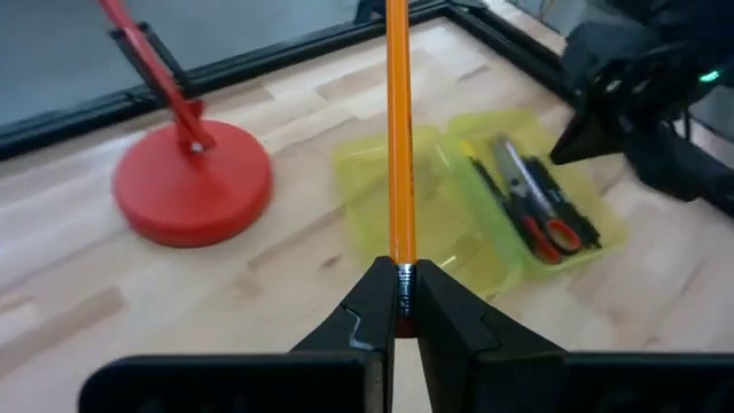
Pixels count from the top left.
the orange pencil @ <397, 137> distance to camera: 118 millimetres
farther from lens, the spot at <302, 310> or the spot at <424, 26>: the spot at <424, 26>
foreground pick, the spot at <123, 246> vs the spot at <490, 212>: the spot at <123, 246>
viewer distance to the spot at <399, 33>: 131 millimetres
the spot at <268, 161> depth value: 390 millimetres
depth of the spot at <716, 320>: 403 millimetres
